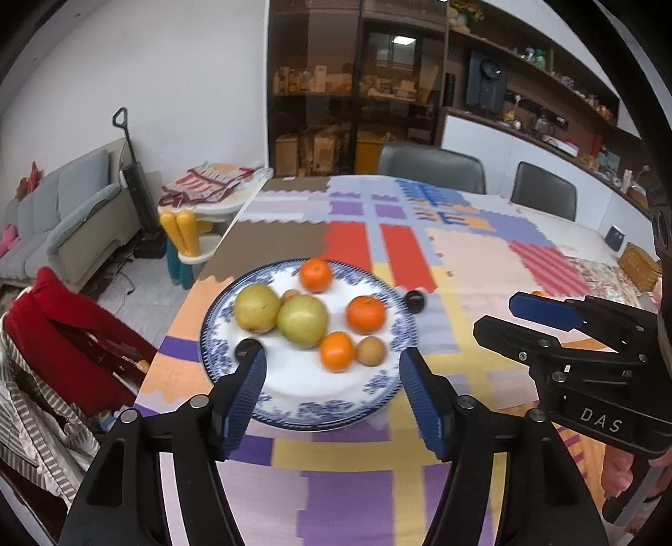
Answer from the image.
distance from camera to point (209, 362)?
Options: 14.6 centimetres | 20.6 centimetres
20.6 centimetres

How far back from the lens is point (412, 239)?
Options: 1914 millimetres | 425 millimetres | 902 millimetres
425 millimetres

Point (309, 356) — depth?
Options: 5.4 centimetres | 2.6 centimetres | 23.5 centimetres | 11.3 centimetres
23.5 centimetres

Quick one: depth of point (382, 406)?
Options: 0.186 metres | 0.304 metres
0.186 metres

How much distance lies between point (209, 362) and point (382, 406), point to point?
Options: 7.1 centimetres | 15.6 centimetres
15.6 centimetres

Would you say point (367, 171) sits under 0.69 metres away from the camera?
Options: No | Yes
No

